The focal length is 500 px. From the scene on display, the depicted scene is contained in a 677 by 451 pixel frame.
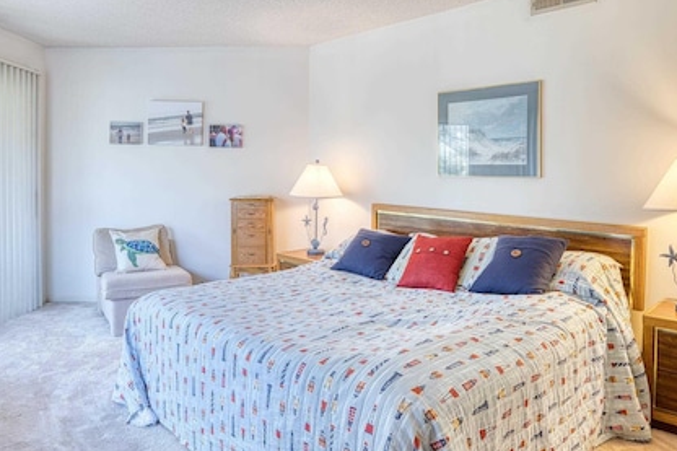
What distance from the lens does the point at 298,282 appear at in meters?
3.11

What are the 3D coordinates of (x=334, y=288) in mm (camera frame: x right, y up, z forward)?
(-26, -360, 2978)

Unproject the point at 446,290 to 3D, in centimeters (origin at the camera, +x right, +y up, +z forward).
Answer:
(62, -36, 294)

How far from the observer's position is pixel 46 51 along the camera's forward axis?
4825 millimetres

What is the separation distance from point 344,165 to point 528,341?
2826 millimetres

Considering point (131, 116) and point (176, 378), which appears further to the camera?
point (131, 116)

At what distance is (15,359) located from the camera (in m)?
3.57

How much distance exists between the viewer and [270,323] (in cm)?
225

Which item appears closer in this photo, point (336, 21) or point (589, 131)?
point (589, 131)

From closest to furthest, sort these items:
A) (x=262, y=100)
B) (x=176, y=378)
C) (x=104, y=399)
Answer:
(x=176, y=378) → (x=104, y=399) → (x=262, y=100)

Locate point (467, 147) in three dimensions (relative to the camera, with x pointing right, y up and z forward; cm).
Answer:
(94, 58, 365)

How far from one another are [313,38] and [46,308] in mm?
3609

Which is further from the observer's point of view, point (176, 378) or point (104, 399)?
point (104, 399)

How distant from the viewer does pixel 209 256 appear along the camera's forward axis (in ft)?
16.5

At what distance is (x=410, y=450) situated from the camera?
1503mm

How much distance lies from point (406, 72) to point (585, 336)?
2478mm

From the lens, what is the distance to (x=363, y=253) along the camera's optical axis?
11.2 ft

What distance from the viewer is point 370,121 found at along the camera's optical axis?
4.33m

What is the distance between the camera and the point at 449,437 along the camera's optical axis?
1.56 m

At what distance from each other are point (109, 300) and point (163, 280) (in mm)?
440

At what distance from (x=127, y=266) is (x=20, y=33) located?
2.29 m

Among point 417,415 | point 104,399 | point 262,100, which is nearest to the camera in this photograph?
point 417,415

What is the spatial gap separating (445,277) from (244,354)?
4.54ft
